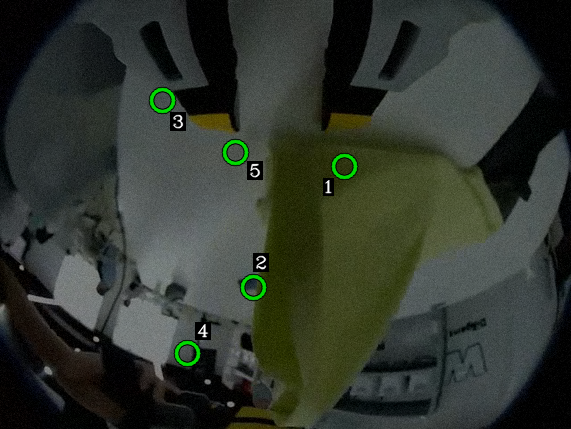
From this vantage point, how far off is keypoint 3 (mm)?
122 millimeters
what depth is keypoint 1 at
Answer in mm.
140 millimeters
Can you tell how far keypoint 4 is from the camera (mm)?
3808 millimeters
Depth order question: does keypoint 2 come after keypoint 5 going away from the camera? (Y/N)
Y
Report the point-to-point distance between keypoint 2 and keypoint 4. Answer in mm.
5645 millimeters
